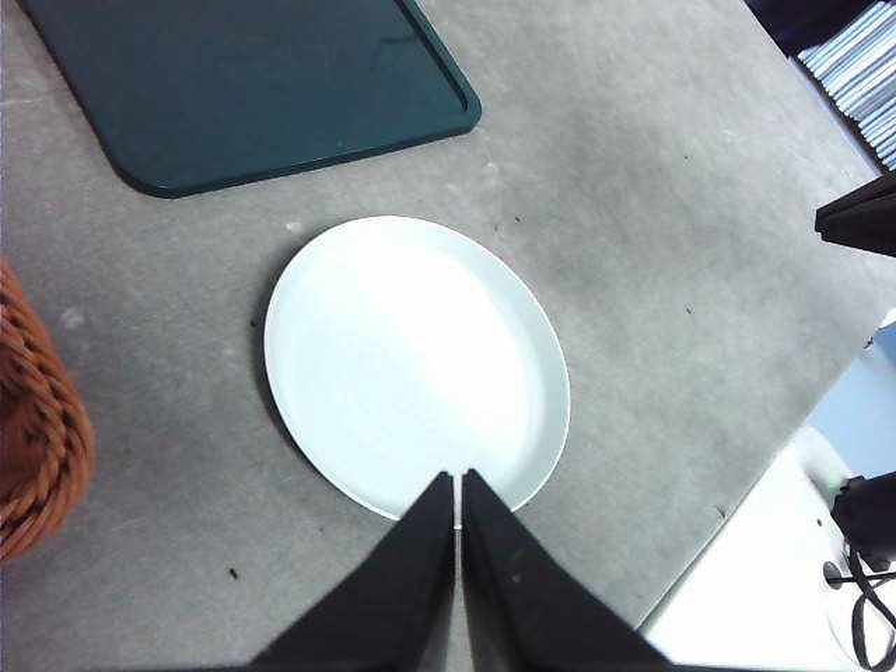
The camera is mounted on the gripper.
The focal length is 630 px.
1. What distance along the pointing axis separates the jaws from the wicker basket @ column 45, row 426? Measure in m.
0.084
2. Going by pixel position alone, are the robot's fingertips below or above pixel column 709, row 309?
Below.
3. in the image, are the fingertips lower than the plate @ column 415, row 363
Yes.
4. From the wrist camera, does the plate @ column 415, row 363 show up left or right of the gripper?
left
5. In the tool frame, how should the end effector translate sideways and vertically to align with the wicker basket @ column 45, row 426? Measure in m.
0.138 left, 0.031 down
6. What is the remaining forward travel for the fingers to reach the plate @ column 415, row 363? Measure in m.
0.234
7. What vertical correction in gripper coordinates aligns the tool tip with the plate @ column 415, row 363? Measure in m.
0.072 down
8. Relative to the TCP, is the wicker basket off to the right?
No.
